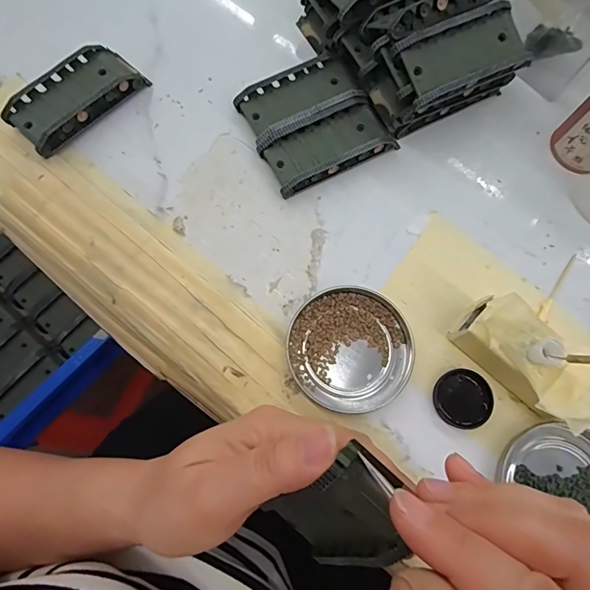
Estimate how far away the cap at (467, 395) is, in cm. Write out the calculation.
Edge pixels: (432, 399), (493, 399)
True size ≈ 3.9 cm
Apparent size = 493 − 432 = 61 px
Focal length ≈ 420 px
Distance from the camera = focal length × true size / apparent size = 420 × 3.9 / 61 = 26.9 cm
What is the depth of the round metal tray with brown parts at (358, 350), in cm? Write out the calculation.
Edge pixels: (286, 351), (415, 351)
True size ≈ 8.4 cm
Apparent size = 415 − 286 = 129 px
Distance from the camera = focal length × true size / apparent size = 420 × 8.4 / 129 = 27.3 cm
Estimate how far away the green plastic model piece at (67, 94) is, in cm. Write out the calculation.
Edge pixels: (21, 134), (125, 60)
True size ≈ 9.4 cm
Apparent size = √((125 − 21)² + (134 − 60)²) = 128 px
Distance from the camera = focal length × true size / apparent size = 420 × 9.4 / 128 = 30.8 cm
